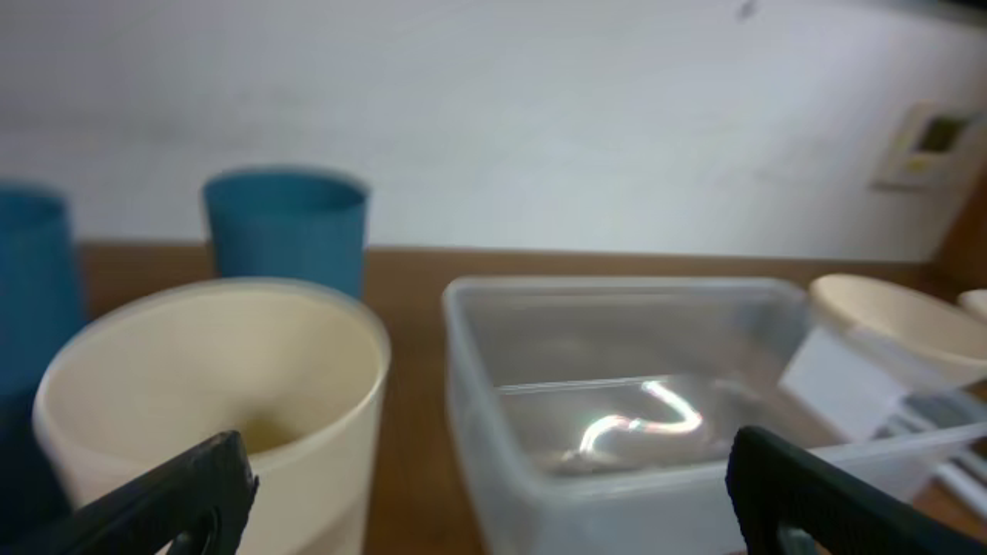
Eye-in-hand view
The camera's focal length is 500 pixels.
[request] Robot, how far are your fingertips from the container located at x=614, y=372, in inches? A rough figure will do.
[reply] The distance from the fingertips to the container located at x=614, y=372 is 14 inches.
[request] Fingertips to the blue cup located at x=306, y=241: how far, in inches? A rough figure will do.
[reply] The Euclidean distance from the gripper fingertips to the blue cup located at x=306, y=241 is 8 inches.
